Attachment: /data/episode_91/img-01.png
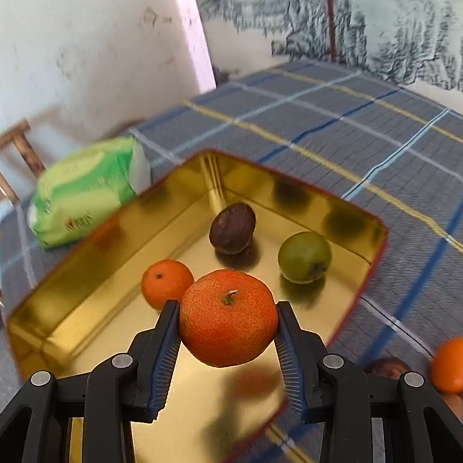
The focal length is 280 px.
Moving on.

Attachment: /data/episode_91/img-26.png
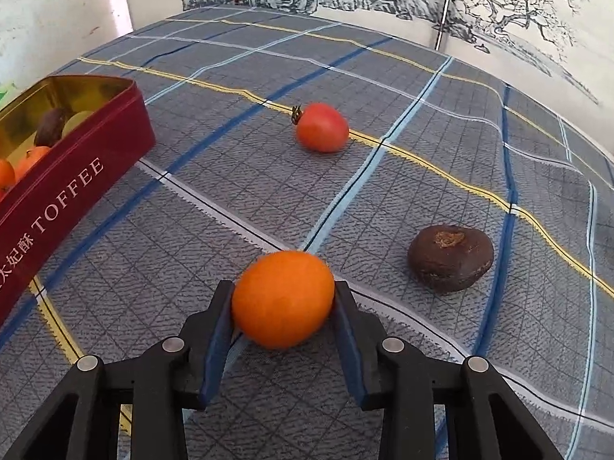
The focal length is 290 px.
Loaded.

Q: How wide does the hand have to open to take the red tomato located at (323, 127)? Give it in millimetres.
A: 34 mm
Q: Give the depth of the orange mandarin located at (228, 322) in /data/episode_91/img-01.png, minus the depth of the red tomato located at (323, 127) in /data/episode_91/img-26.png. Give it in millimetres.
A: -77 mm
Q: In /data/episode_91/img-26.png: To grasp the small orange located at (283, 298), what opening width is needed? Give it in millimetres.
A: 40 mm
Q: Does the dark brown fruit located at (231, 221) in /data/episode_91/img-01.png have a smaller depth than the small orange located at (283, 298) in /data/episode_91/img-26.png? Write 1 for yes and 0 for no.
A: 0
